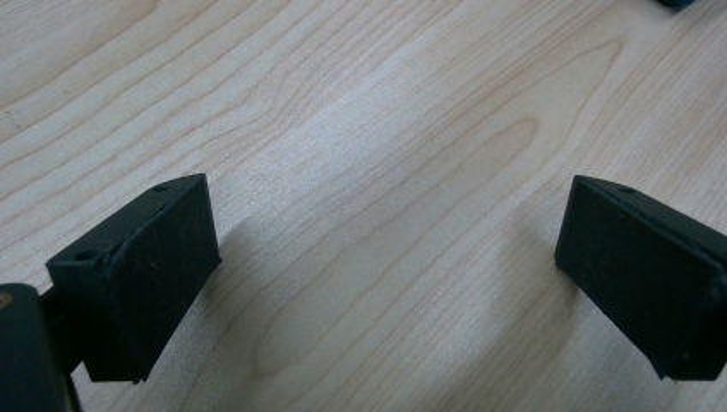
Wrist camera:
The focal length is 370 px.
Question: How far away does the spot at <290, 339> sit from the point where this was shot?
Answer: about 89 mm

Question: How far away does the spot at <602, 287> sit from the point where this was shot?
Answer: about 74 mm

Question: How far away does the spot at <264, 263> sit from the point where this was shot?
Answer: about 96 mm

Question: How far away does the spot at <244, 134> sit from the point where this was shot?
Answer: about 110 mm

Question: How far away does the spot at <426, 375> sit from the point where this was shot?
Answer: about 86 mm

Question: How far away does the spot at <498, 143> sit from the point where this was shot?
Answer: about 110 mm

